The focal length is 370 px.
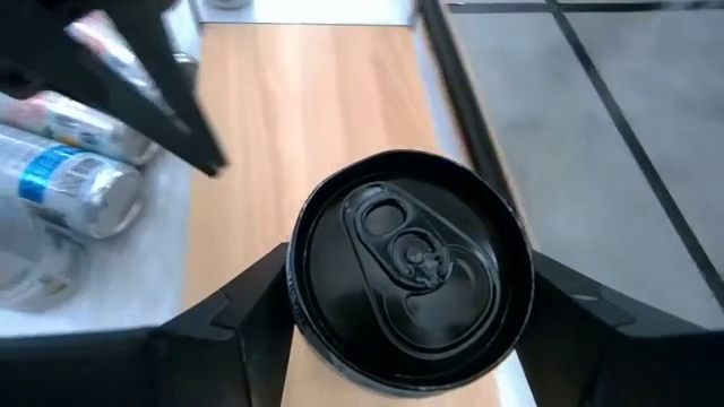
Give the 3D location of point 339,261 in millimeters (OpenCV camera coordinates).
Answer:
(-5, 13, 83)

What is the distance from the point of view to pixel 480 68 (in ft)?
5.42

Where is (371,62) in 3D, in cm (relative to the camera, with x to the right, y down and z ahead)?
(1.0, -12.9, 33.9)

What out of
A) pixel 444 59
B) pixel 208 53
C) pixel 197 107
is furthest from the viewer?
pixel 444 59

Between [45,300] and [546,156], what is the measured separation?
5.164 ft

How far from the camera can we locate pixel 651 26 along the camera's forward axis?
196.2 cm

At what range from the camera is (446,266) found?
0.266 feet

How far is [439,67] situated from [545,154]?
1.25 m

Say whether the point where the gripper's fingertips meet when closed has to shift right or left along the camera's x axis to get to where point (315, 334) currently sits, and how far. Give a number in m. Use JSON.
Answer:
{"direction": "left", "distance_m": 0.020}

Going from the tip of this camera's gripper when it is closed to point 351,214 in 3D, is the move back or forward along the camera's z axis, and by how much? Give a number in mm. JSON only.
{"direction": "back", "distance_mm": 23}

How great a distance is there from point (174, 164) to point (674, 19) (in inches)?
107.09

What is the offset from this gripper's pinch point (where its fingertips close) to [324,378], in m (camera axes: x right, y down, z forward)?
(-0.033, 0.088, 0.112)

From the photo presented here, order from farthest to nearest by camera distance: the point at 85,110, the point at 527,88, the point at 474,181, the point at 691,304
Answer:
the point at 527,88 → the point at 691,304 → the point at 85,110 → the point at 474,181

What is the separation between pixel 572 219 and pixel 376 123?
1300 millimetres

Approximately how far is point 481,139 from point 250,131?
21.6 centimetres

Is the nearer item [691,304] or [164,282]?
[164,282]

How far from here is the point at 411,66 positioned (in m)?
0.34

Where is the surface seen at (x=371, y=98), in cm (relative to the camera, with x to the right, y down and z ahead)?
(0.9, -9.0, 32.1)

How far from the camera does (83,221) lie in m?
0.25

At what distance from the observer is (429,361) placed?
75 millimetres

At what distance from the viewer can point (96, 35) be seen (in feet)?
0.98

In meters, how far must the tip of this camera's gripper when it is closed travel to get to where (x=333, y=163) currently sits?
0.19

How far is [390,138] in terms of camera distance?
0.999 ft

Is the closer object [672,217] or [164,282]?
[164,282]

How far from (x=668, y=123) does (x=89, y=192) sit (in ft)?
6.98

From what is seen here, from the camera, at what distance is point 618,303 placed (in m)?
0.07

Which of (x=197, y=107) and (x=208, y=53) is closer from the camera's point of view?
(x=197, y=107)
